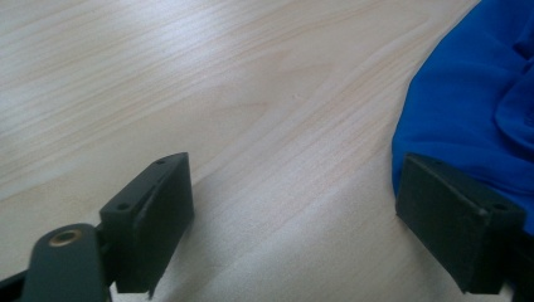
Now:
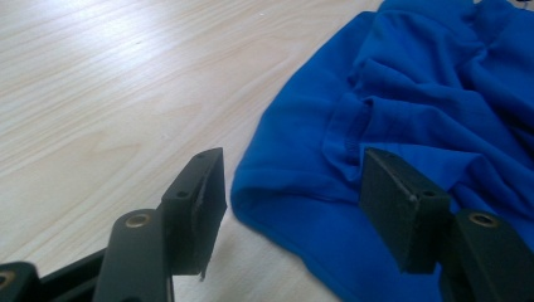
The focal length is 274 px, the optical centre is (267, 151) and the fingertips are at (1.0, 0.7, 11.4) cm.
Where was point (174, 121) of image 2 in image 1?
[304, 81]
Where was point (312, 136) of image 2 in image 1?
[477, 109]
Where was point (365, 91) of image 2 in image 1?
out of view
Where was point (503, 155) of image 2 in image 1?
out of view
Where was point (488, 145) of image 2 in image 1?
out of view
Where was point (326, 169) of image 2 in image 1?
[502, 147]
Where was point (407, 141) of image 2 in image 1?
out of view
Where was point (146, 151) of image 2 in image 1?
[275, 112]
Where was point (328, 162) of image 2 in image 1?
[508, 139]
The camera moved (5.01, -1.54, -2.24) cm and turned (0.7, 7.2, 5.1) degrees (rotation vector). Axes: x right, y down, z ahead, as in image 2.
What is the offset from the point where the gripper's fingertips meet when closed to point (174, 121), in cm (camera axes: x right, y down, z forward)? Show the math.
Match in image 1: (304, 81)
Lens distortion: small
Without the rotation = (304, 81) rotated by (-0.7, -7.2, -5.1) degrees = (263, 84)
Disparity in x = 263 - 174 = 89 px
Pixels from centre = 263 - 267 = -4 px
Depth = (focal length · move right - pixels from centre · move ahead) / disparity = (274 · 5.01 - (-4) · (-2.24)) / 89 = (1372.74 - 8.96) / 89 = 1363.78 / 89 = 15.3 cm
Right of the camera = (x - centre x) · depth / focal length = (174 - 267) · 15.3 / 274 = -5.2 cm
Down from the camera = (y - centre y) · depth / focal length = (121 - 151) · 15.3 / 274 = -1.7 cm
Offset = (right, down, depth) - fingertips = (-5.2, -1.7, 15.3) - (1.0, 0.7, 11.4) = (-6.2, -2.4, 3.9) cm
Between the fingers? no
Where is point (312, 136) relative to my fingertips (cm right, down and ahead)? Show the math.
Match in image 1: (477, 109)
Lens distortion: small
Without the rotation = (477, 109) rotated by (-0.7, -7.2, -5.1) degrees = (423, 100)
Disparity in x = 423 - 312 = 111 px
Pixels from centre = 423 - 267 = 156 px
Depth = (focal length · move right - pixels from centre · move ahead) / disparity = (274 · 5.01 - 156 · (-2.24)) / 111 = (1372.74 - (-349.44)) / 111 = 1722.18 / 111 = 15.5 cm
Right of the camera = (x - centre x) · depth / focal length = (312 - 267) · 15.5 / 274 = 2.5 cm
Down from the camera = (y - centre y) · depth / focal length = (136 - 151) · 15.5 / 274 = -0.8 cm
Offset = (right, down, depth) - fingertips = (2.5, -0.8, 15.5) - (1.0, 0.7, 11.4) = (1.5, -1.5, 4.1) cm
Between the fingers? no
